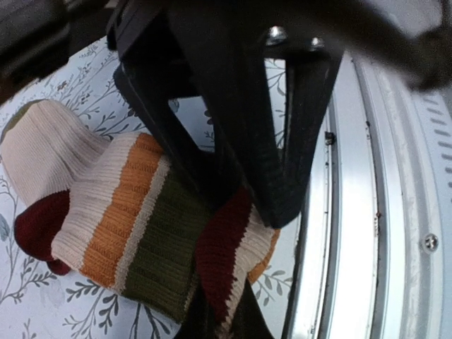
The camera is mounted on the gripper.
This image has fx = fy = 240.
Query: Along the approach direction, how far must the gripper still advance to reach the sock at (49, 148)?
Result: around 73 millimetres
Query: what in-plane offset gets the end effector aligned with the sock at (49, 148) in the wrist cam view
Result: left 128 millimetres; up 37 millimetres
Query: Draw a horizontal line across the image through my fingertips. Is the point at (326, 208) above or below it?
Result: above
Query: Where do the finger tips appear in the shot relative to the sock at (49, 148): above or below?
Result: below
